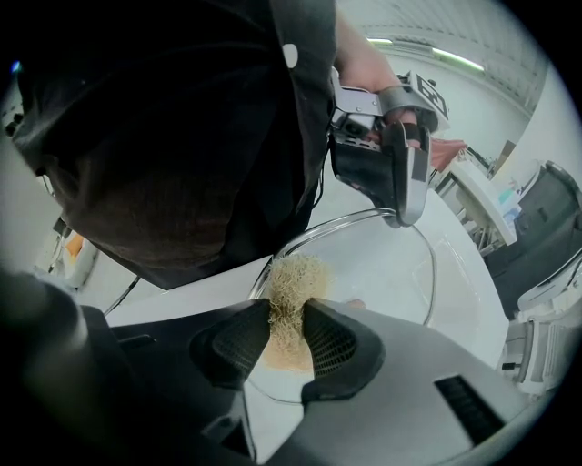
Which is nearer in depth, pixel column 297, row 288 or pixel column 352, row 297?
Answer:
Pixel column 297, row 288
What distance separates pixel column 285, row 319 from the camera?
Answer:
Approx. 9.4 cm
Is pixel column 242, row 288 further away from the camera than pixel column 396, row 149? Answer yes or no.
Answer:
Yes
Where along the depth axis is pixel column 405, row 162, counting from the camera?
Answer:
Approx. 9.9 cm
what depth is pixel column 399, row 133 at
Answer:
Approx. 9.7 cm
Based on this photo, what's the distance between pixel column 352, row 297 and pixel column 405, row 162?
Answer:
Approx. 19.2 cm
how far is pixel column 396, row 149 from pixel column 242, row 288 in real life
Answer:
Approx. 22.3 cm
